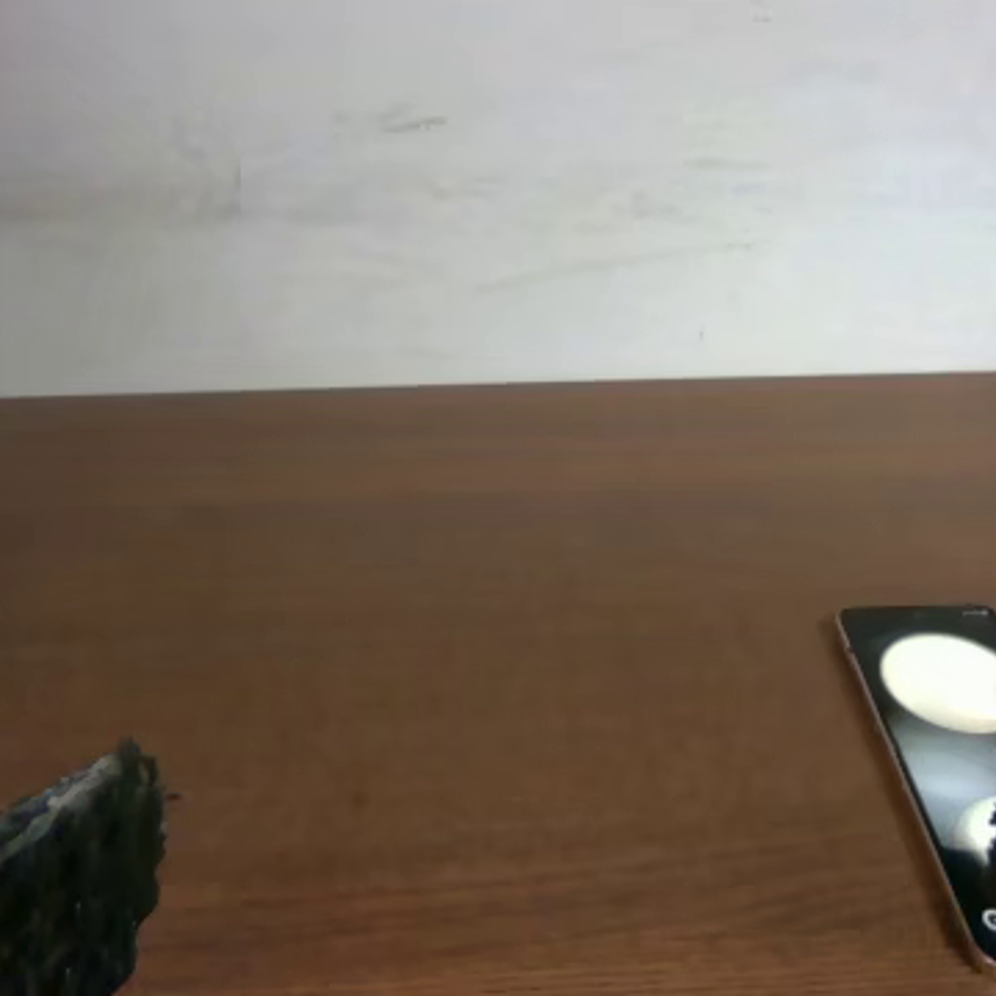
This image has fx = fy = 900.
(1) fingertips to the phone, forward component along the approach axis only?
(1) 45mm
(2) 93mm
(3) 192mm
(4) 394mm
Solution: 3
(2) Sideways move to line up with the phone, please.
(1) right: 140mm
(2) left: 140mm
Solution: 1
